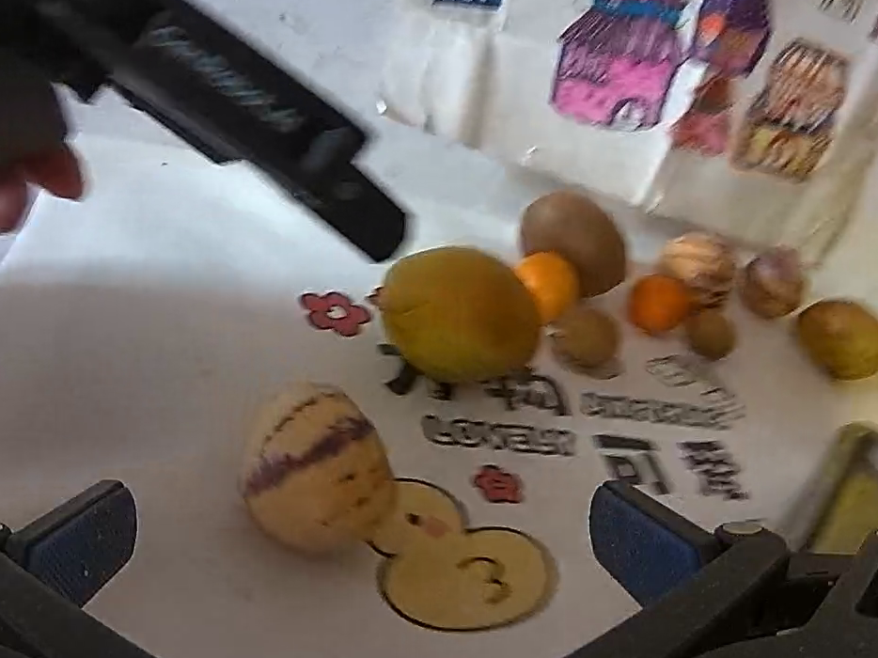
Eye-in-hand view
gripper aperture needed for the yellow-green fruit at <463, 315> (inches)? 2.4 inches
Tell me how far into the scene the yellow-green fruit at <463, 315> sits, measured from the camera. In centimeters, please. About 26.3 centimeters.
